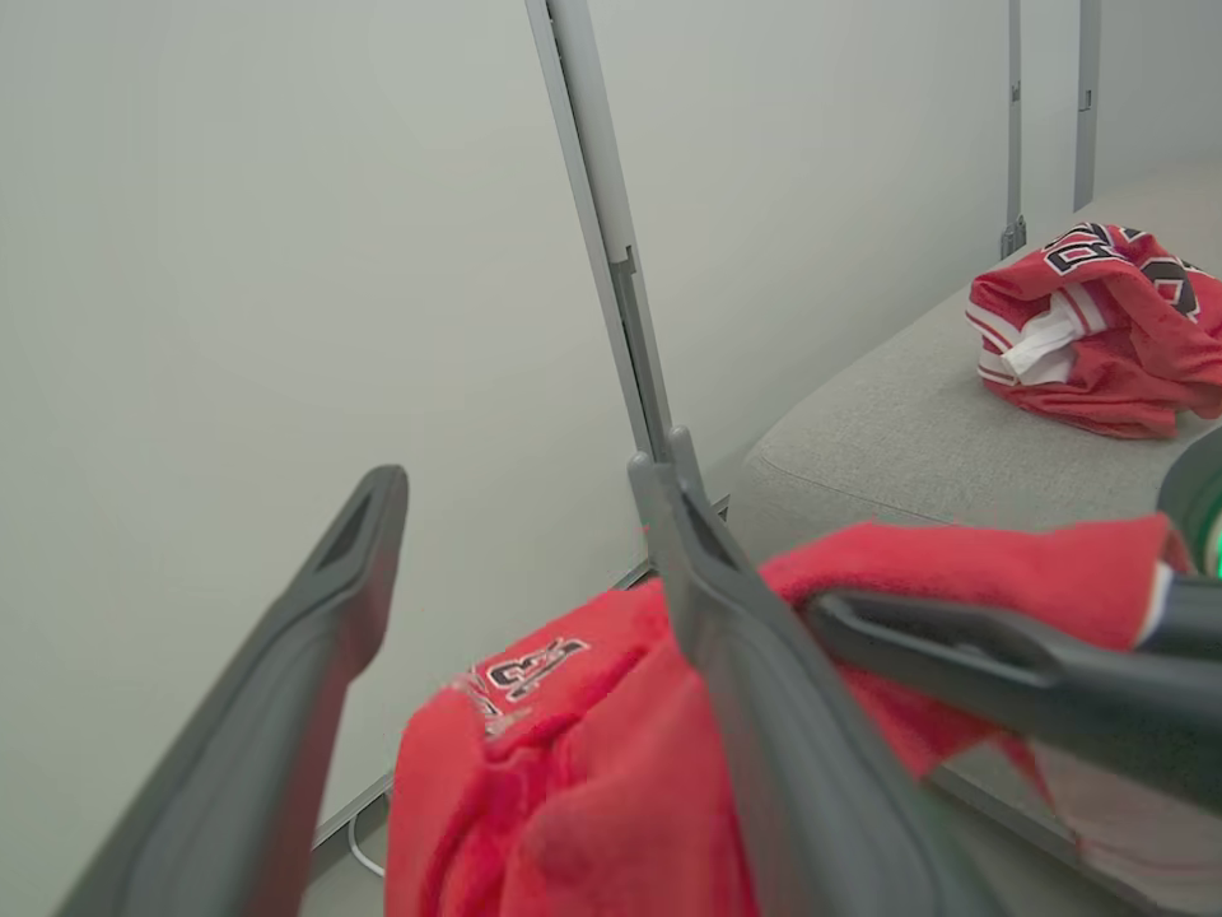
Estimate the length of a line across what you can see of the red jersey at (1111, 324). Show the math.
True size ~ 14.4 cm
Edges: (1079, 427), (1142, 230)
Apparent size = sqrt((1142 - 1079)**2 + (427 - 230)**2) = 207 px
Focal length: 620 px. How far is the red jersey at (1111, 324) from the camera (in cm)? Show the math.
Depth = focal length * true size / apparent size = 620 * 14.4 / 207 = 43.1 cm
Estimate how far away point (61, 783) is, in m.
0.525
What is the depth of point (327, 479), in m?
0.611
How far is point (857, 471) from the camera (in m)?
0.512
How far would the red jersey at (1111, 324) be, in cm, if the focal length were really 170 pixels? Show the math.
Depth = focal length * true size / apparent size = 170 * 14.4 / 207 = 11.8 cm
